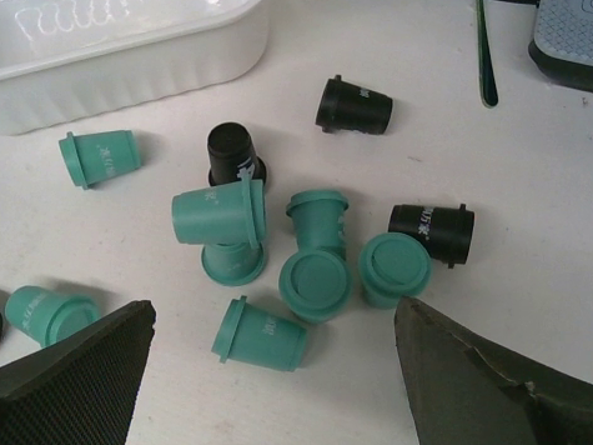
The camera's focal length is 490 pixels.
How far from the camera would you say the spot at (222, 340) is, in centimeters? 24.1
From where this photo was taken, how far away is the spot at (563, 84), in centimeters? 34.7
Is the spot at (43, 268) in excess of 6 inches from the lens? yes
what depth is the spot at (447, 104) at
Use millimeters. 341
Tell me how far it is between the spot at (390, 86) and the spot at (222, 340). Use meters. 0.213
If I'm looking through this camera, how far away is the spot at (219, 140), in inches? 11.0
